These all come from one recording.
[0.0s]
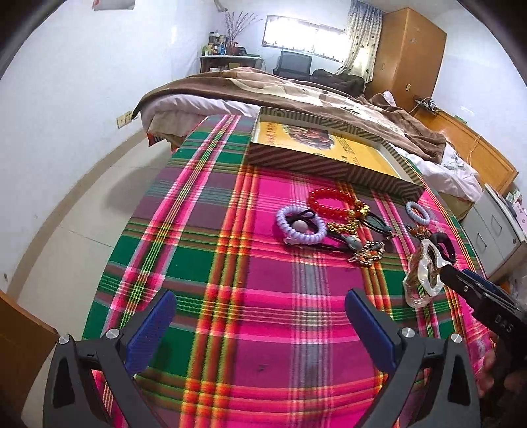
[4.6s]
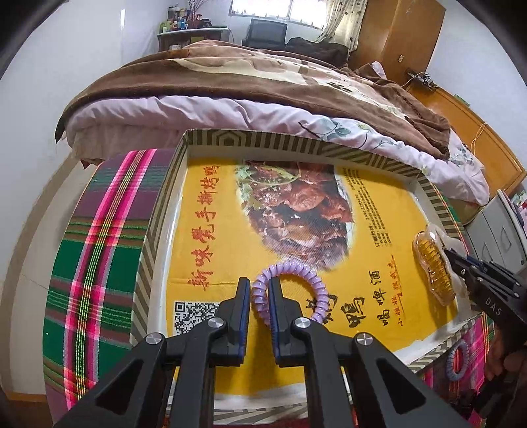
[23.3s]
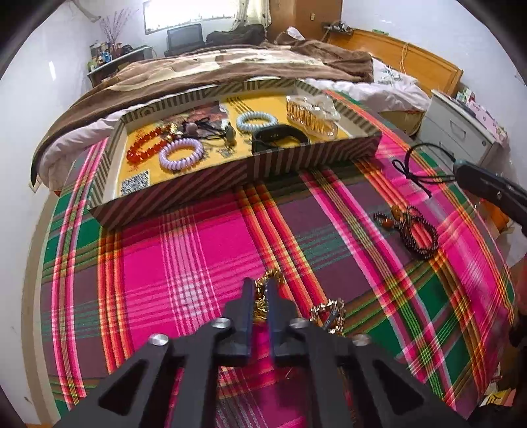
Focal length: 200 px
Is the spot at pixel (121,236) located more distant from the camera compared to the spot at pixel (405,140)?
No
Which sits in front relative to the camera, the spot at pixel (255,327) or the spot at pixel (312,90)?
The spot at pixel (255,327)
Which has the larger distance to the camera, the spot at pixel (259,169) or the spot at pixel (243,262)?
The spot at pixel (259,169)
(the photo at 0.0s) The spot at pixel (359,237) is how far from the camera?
21.6 centimetres
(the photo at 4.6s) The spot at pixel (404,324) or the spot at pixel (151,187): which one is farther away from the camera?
The spot at pixel (151,187)
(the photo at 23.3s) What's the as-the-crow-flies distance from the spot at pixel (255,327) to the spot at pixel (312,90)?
35.7 centimetres
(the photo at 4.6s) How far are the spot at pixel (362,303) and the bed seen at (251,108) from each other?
44.8 centimetres
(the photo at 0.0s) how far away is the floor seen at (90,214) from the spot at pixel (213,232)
107.5 centimetres
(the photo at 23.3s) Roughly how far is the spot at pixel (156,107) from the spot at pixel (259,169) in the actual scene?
24.8 centimetres
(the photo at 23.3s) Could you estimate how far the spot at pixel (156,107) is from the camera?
26.2 centimetres
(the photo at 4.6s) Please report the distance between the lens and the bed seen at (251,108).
41.1 centimetres
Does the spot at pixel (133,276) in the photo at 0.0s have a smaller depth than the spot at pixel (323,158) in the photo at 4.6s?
Yes
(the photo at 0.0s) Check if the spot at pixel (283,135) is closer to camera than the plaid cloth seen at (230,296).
No
